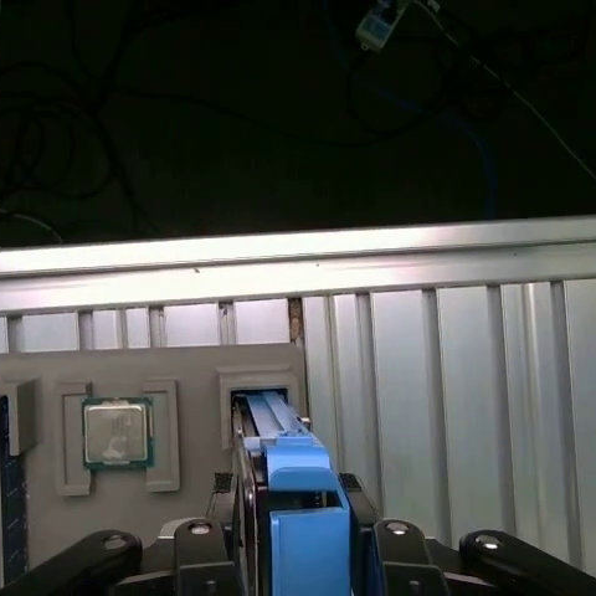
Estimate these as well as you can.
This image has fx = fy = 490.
The physical width of the square silver processor chip comes out to 0.03 meters.
The picture puts the square silver processor chip at a depth of 0.26 meters.
